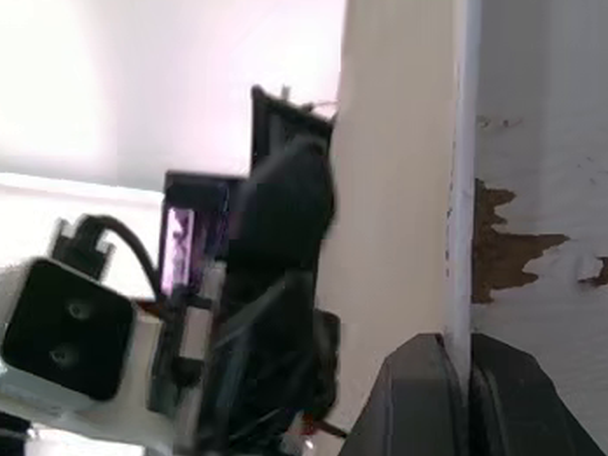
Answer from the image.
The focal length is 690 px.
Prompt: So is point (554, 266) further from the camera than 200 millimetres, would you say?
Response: no

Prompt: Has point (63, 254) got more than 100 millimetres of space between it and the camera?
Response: yes

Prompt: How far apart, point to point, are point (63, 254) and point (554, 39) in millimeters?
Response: ~183 millimetres

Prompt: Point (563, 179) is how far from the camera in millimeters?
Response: ~121 millimetres

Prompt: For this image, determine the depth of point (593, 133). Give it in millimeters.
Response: ~123 millimetres

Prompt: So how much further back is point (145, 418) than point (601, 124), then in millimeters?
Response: ~130 millimetres

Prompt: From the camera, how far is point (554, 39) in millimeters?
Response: ~124 millimetres

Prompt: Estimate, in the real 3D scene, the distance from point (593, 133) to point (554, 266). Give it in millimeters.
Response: ~26 millimetres

